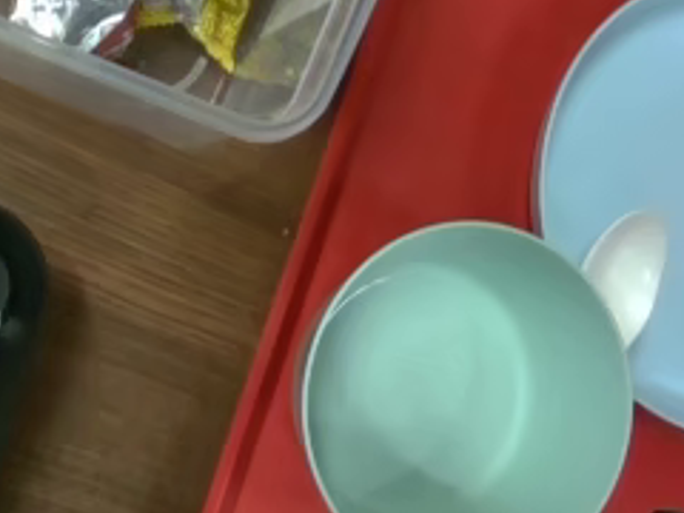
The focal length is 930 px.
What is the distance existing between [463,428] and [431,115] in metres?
0.120

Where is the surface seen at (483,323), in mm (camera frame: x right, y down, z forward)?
(52, 25, 366)

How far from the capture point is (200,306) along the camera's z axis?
33.4 centimetres

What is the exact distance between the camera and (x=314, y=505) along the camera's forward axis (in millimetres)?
344

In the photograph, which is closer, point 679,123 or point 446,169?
point 446,169

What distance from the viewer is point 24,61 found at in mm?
283

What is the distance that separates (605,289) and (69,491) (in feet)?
0.674

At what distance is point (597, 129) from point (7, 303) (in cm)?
24.1

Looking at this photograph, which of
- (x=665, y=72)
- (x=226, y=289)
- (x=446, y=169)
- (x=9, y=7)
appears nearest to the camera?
(x=9, y=7)

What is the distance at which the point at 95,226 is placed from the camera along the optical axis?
0.320 m

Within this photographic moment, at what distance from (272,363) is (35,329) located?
8.7cm

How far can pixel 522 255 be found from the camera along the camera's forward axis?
0.340 metres

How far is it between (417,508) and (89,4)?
21.1cm

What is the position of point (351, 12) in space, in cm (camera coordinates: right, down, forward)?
(0.2, -6.6, 25.2)

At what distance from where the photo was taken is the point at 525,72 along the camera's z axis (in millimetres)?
384

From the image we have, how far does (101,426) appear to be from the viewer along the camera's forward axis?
0.319 meters

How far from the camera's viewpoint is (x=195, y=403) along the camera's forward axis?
1.089ft

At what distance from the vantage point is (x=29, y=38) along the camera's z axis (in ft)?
0.749

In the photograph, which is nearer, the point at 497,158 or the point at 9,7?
the point at 9,7

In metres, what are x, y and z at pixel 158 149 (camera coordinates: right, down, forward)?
(-0.067, -0.039, 0.330)

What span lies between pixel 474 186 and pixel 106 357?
0.516 ft

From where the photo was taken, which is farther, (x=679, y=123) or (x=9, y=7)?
(x=679, y=123)

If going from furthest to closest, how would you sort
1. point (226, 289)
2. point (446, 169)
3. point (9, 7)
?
point (446, 169) → point (226, 289) → point (9, 7)
